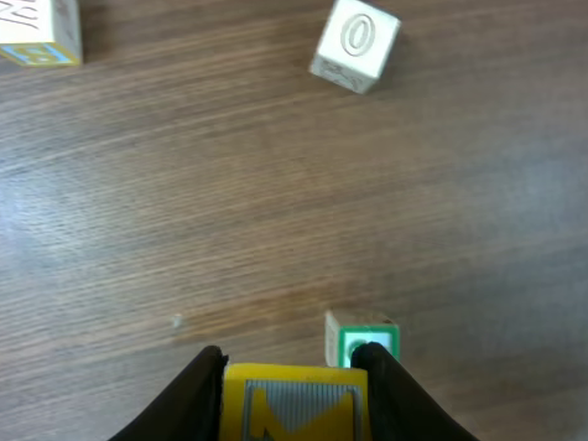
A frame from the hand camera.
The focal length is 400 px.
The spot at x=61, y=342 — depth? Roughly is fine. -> ~21 centimeters
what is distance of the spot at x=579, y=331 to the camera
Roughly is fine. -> ~23 centimeters
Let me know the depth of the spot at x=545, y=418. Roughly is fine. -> ~23 centimeters
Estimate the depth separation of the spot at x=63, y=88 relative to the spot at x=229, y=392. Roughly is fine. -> ~12 centimeters
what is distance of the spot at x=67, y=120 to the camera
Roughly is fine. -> ~20 centimeters
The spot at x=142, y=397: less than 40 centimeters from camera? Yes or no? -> yes
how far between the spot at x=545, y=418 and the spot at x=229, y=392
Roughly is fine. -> ~24 centimeters
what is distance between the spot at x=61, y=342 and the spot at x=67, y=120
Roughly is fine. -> ~11 centimeters
